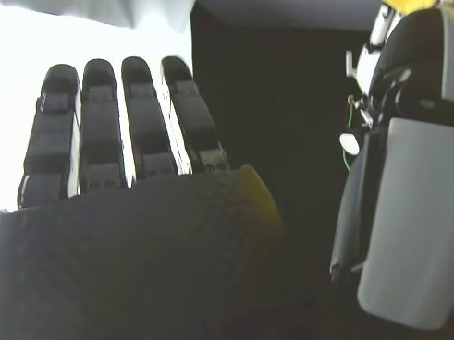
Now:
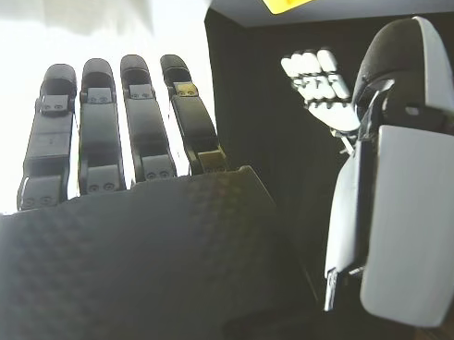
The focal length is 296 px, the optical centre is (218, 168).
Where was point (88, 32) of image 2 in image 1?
[56, 12]
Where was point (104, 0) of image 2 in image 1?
out of view
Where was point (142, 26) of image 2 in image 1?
[120, 10]
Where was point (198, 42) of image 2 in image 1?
[181, 34]
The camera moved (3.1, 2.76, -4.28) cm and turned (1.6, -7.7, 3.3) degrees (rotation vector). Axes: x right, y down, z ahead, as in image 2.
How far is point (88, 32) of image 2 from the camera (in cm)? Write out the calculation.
Match in image 1: (56, 12)
Lens distortion: too large to triangulate
Estimated depth ≈ 41.8 cm
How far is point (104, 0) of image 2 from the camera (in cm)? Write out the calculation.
Match in image 1: out of view, so can't triangulate
Estimated depth ≈ 43.3 cm
